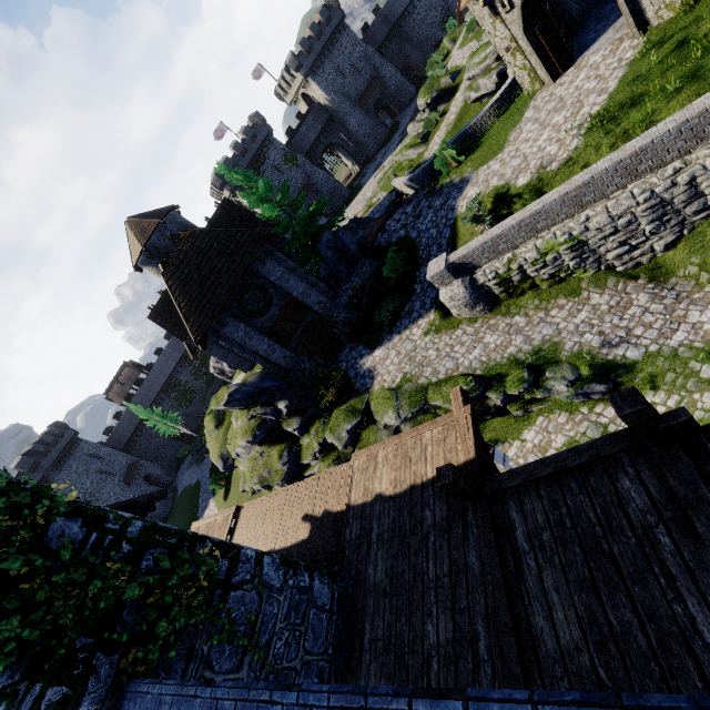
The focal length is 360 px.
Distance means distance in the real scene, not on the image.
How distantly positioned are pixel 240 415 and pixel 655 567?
2066 centimetres

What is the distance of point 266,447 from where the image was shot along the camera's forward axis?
21031 millimetres

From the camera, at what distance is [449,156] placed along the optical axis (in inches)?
735

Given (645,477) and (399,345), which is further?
(399,345)

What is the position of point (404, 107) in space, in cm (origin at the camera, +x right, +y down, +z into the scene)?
(797, -4003, 5731)

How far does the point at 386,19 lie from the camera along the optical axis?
54.6 meters

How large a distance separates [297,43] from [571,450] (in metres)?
63.9

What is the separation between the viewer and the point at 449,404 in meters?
14.6

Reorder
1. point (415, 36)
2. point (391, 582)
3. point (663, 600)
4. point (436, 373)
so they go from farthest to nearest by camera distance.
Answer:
point (415, 36) → point (436, 373) → point (391, 582) → point (663, 600)

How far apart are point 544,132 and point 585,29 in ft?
20.1

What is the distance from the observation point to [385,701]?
2.11 m

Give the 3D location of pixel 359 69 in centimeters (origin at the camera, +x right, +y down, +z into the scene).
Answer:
(76, -4358, 5416)

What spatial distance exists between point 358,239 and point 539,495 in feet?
58.7

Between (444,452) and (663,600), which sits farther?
(444,452)

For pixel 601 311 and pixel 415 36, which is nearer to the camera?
pixel 601 311

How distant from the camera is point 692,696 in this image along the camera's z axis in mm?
1297

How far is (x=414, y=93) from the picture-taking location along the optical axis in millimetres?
56594

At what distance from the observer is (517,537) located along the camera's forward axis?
588 centimetres

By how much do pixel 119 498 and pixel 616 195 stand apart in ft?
181

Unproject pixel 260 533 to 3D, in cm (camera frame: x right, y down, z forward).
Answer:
(-340, 638, 1272)

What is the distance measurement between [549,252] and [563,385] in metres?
4.84

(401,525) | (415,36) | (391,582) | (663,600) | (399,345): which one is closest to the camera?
(663,600)

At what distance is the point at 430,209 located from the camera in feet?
62.4
